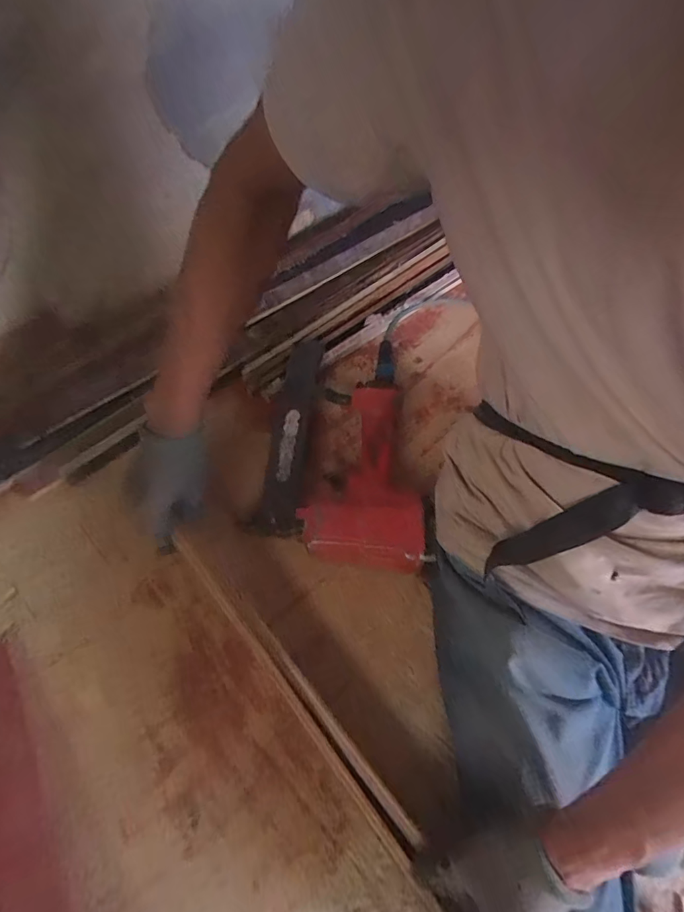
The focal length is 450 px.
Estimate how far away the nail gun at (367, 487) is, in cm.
59.4
